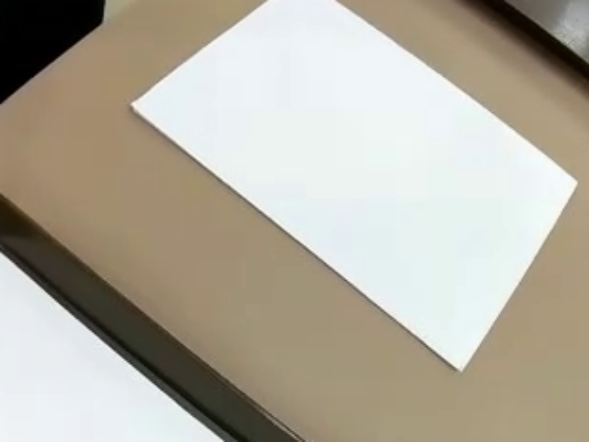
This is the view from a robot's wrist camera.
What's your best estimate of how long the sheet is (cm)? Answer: Approximately 29.8cm.
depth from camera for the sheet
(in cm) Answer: Approximately 49.6cm.
